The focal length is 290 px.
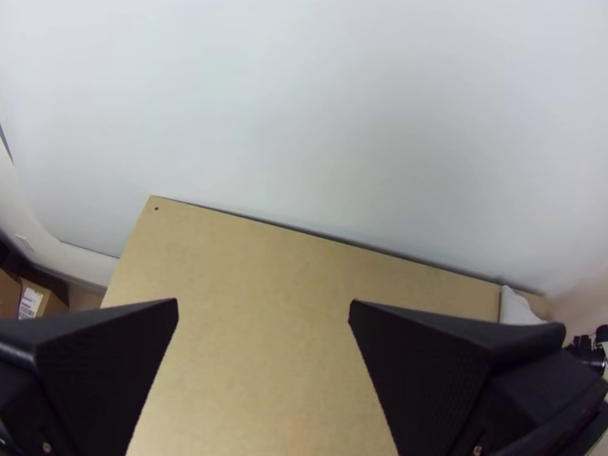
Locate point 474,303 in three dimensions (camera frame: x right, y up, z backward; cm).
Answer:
(40.1, -17.0, -58.0)

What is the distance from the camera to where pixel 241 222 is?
0.512 meters

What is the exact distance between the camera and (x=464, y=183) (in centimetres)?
43.7

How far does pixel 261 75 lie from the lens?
31.4 centimetres

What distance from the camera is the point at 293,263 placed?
1.629 feet

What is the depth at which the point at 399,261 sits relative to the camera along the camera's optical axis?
1.884 feet

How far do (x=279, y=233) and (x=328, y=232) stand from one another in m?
0.103

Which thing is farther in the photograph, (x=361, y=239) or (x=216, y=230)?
(x=361, y=239)

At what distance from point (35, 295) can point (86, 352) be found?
51.23 inches

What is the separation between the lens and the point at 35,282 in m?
0.952

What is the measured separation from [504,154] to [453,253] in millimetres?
290

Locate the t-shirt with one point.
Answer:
(518, 309)

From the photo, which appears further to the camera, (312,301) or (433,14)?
(312,301)

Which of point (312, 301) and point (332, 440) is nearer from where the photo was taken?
point (332, 440)

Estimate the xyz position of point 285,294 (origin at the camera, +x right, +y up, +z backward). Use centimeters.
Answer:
(-2.8, -10.6, -46.1)

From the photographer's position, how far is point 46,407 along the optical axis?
29 millimetres

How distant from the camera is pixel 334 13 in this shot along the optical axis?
0.248 meters

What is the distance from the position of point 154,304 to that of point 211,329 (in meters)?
0.345
